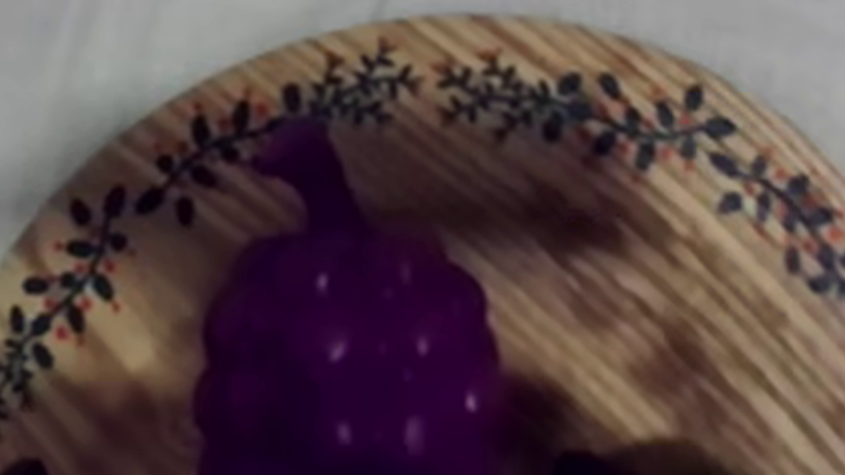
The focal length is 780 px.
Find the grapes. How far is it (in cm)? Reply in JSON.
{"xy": [350, 403], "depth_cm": 14.2}
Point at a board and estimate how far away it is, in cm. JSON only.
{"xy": [721, 273], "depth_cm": 17.8}
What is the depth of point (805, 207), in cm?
17.4
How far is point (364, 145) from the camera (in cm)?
18.8
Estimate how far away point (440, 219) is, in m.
0.187
